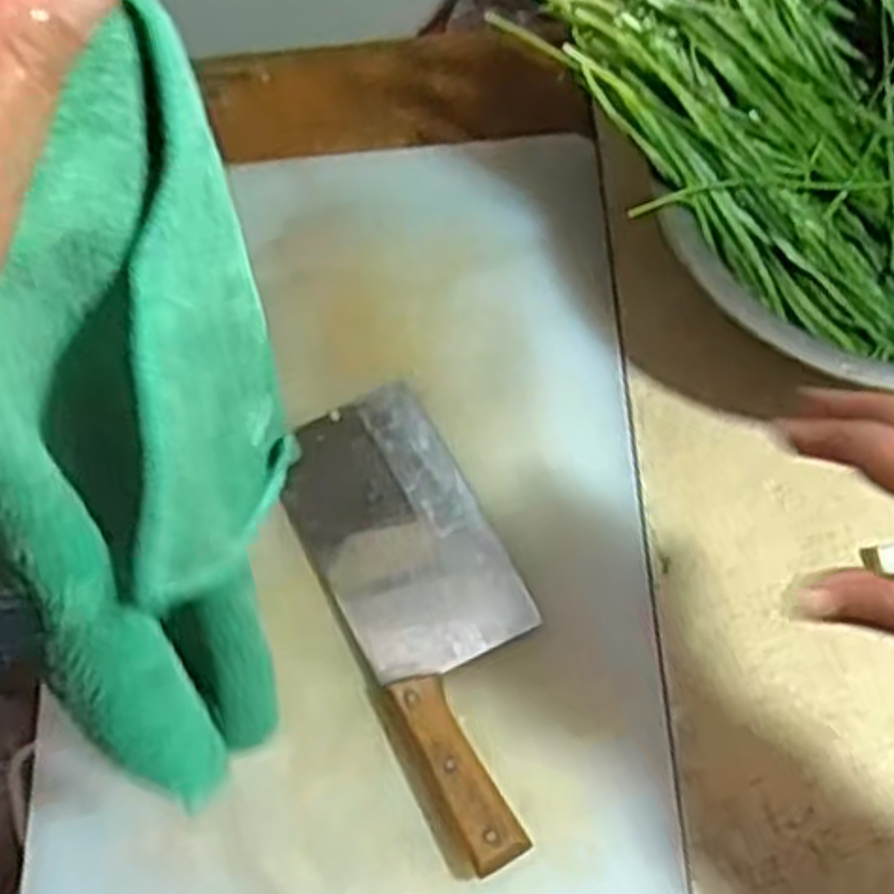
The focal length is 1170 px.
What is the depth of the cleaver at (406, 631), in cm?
67.7
